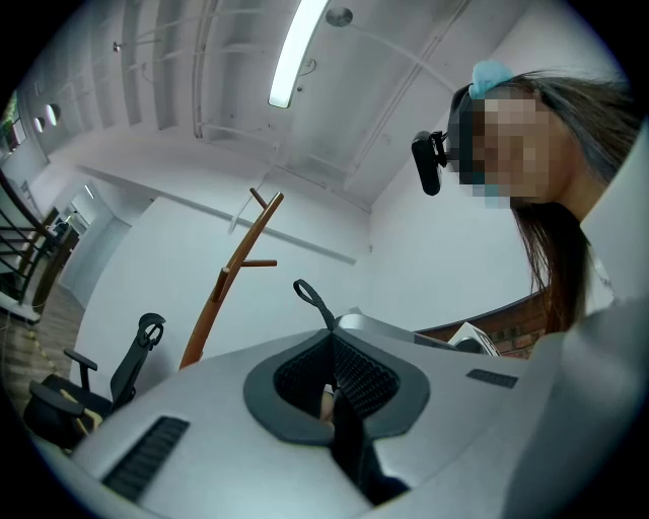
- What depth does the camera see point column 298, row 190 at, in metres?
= 1.62
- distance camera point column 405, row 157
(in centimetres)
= 134
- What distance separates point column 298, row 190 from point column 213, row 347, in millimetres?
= 1634
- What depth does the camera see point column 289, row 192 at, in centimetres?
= 156
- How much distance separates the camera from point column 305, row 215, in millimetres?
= 1486
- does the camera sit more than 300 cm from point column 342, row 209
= No
